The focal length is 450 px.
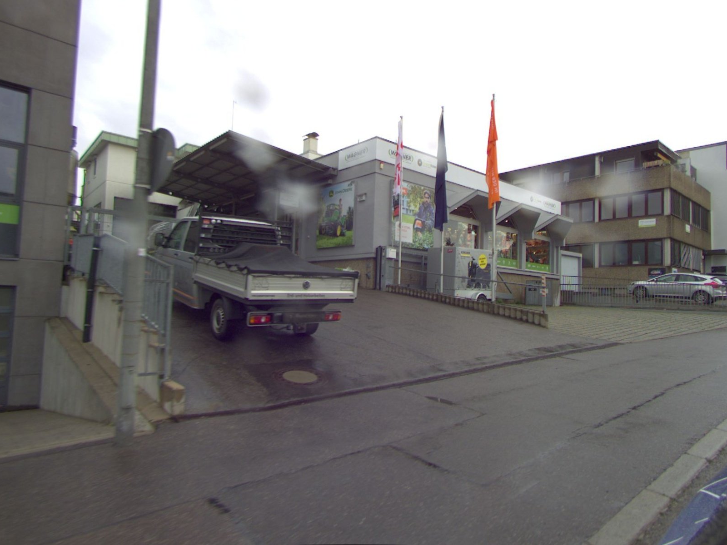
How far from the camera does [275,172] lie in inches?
795

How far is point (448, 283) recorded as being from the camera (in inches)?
671

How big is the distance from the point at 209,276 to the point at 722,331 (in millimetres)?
12725

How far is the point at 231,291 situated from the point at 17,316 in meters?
5.89

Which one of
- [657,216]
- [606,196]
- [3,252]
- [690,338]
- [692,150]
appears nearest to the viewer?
[3,252]

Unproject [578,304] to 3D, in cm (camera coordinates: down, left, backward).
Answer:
(148, -1037, -2209)

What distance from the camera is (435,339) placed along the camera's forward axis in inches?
348

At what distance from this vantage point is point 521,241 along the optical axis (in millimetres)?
24478

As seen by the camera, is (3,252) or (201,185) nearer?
(3,252)

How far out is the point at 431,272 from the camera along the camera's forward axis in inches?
698

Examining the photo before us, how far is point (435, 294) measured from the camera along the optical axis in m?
14.8

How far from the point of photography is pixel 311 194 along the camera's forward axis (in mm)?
20476

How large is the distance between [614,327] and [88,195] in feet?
124

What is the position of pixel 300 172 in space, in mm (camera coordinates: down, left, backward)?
(-4306, 2842, -20072)

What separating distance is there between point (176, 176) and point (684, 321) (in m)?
22.1

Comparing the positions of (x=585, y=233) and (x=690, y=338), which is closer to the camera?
(x=690, y=338)

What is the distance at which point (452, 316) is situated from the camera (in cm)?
1160

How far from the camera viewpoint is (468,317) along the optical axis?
1181cm

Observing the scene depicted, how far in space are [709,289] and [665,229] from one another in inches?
340

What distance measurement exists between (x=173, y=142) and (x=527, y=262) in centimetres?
2304

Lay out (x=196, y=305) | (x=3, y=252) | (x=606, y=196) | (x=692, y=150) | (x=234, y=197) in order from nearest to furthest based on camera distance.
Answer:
(x=196, y=305)
(x=3, y=252)
(x=234, y=197)
(x=606, y=196)
(x=692, y=150)

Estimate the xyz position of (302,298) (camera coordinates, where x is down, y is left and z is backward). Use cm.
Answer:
(38, 93, -689)

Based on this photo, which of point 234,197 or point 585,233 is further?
point 585,233
